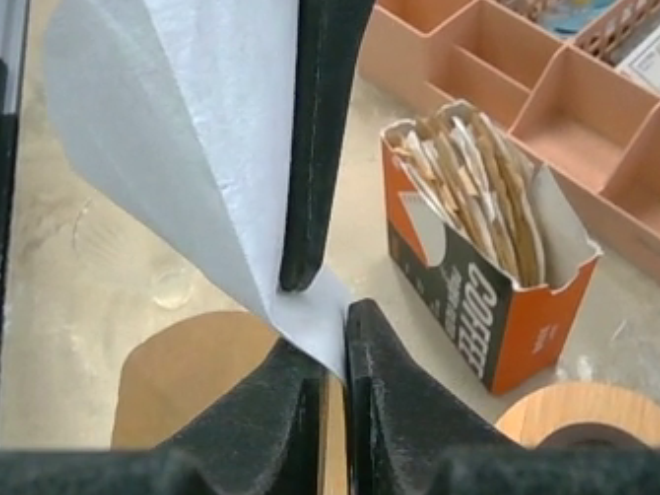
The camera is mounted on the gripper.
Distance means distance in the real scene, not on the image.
Query: Based on this photo, what's the distance between the point at (x=282, y=160) and the point at (x=205, y=142)?
Result: About 15 millimeters
Query: Depth estimate for the point at (x=282, y=160), please.
Result: About 123 millimeters
Query: Could you check if the point at (x=205, y=142) is closer to the camera than 150 millimeters? Reply YES or NO.
Result: YES
Query: Find the distance between the point at (x=621, y=426) and the camera.
Result: About 337 millimeters
Query: Along the viewing direction, how far away is the point at (x=318, y=379)?
Result: About 106 millimeters
Query: In terms of depth, which comes first from the camera: the point at (x=540, y=490) or the point at (x=347, y=215)?
Result: The point at (x=540, y=490)
Query: The point at (x=95, y=14): more than 200 millimeters from the lens or not? Reply YES or NO.
Result: NO
